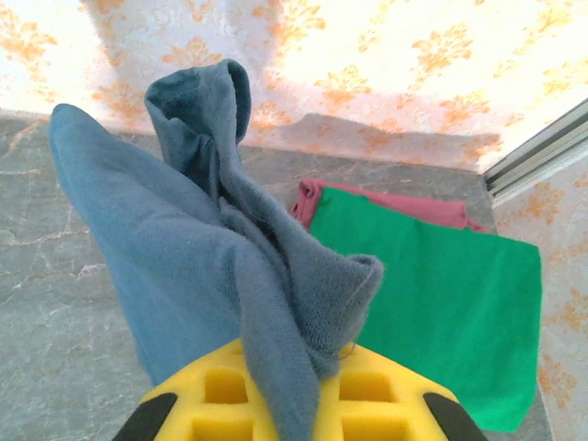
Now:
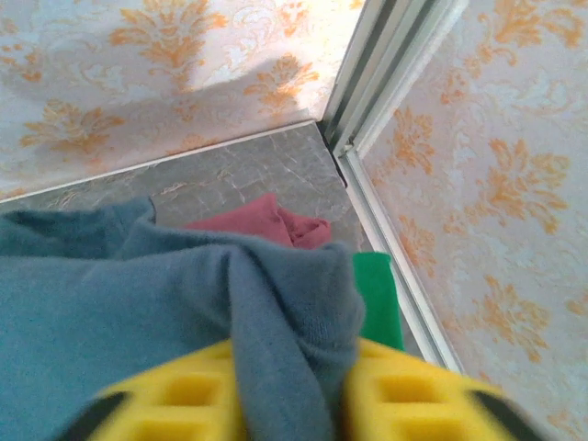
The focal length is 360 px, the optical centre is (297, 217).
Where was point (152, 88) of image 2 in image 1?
[430, 127]
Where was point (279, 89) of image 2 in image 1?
[477, 149]
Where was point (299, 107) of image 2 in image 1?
[476, 163]
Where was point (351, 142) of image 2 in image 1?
[494, 195]
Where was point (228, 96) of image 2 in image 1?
[453, 144]
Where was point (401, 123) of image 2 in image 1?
[538, 191]
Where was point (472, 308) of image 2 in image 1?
[554, 310]
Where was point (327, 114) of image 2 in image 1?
[487, 173]
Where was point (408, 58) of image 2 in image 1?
[563, 157]
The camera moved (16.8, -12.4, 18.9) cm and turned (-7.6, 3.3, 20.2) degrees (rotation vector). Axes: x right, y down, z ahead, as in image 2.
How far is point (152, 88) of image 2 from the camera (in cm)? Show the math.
In image 1: (430, 127)
Lens distortion: small
Without the rotation = (430, 127) rotated by (7.6, -3.3, -20.2) degrees = (365, 38)
Parallax in x = 365 - 152 = 213 px
Pixels from centre = 365 - 297 = 68 px
Depth = (focal length · move right - pixels from centre · move ahead) / parallax = (360 · 16.8 - 68 · 18.9) / 213 = (6048 - 1285.2) / 213 = 4762.8 / 213 = 22.4 cm
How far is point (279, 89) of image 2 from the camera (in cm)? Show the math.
In image 1: (477, 149)
Lens distortion: small
Without the rotation = (477, 149) rotated by (7.6, -3.3, -20.2) degrees = (416, 45)
Parallax in x = 416 - 279 = 137 px
Pixels from centre = 416 - 297 = 119 px
Depth = (focal length · move right - pixels from centre · move ahead) / parallax = (360 · 16.8 - 119 · 18.9) / 137 = (6048 - 2249.1) / 137 = 3798.9 / 137 = 27.7 cm
